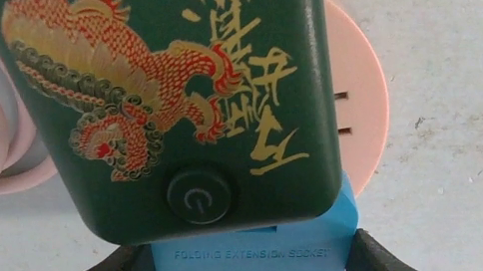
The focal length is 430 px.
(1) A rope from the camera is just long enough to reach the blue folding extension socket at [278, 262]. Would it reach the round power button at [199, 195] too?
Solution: yes
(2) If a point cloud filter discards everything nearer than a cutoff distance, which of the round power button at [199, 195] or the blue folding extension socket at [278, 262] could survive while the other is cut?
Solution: the blue folding extension socket
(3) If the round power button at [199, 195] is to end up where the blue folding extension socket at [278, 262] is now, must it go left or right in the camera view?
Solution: right
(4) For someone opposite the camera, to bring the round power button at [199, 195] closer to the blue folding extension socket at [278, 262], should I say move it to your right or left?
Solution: left
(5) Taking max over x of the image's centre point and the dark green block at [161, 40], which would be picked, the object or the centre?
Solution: the centre
